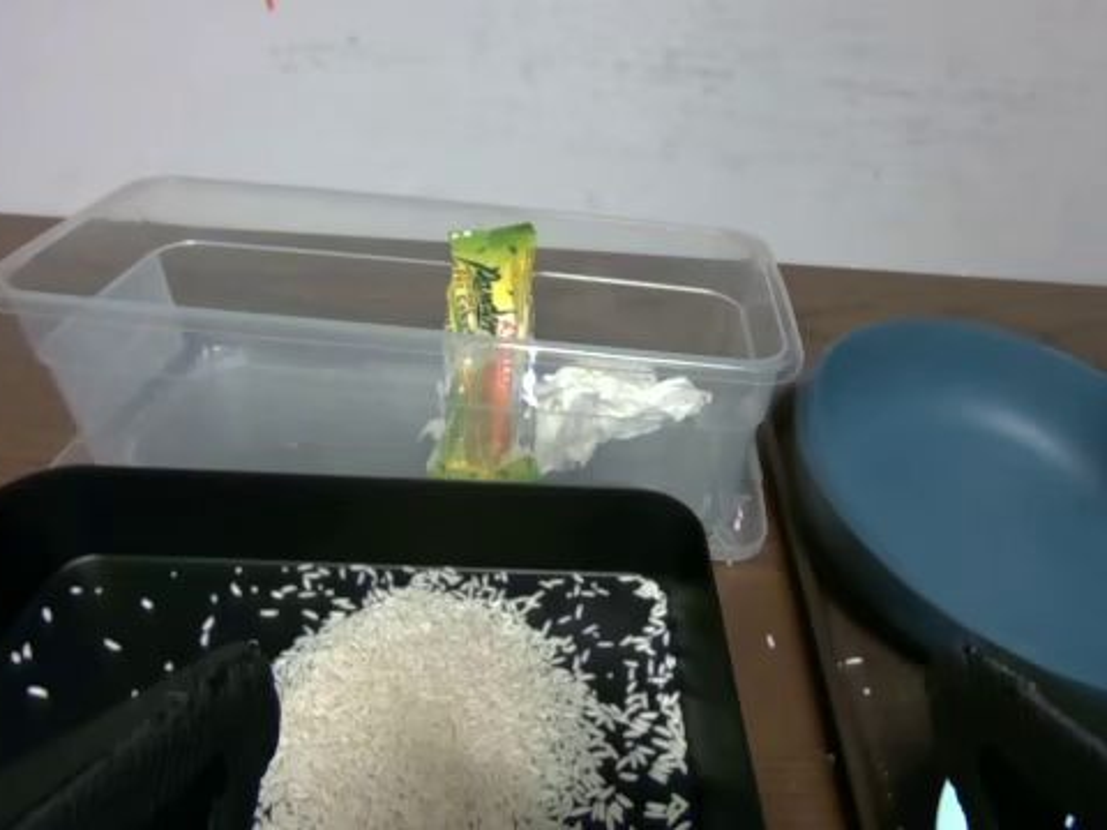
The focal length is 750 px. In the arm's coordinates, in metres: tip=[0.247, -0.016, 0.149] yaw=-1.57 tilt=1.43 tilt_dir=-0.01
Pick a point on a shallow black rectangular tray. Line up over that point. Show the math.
Shallow black rectangular tray: at (81, 526)
Spot straight below the gripper: below the picture
Offset right in the picture ≈ -0.194 m
Offset up in the picture ≈ 0.160 m
Picture right, in the arm's axes = (cos(yaw), sin(yaw)) = (cos(-1.57), sin(-1.57)) = (0.001, -1.000)
Picture up, in the arm's axes = (-sin(yaw), cos(yaw)) = (1.000, 0.001)
Move = offset right * picture right + offset up * picture up = -0.194 * (0.001, -1.000) + 0.160 * (1.000, 0.001) = (0.160, 0.194) m
Target = tip + move = (0.247, -0.016) + (0.160, 0.194) = (0.407, 0.178) m
Distance to move = sqrt(0.160^2 + 0.194^2) = 0.251 m
Lined up before moving (within 0.02 m)? 0.251 >= 0.02, so no
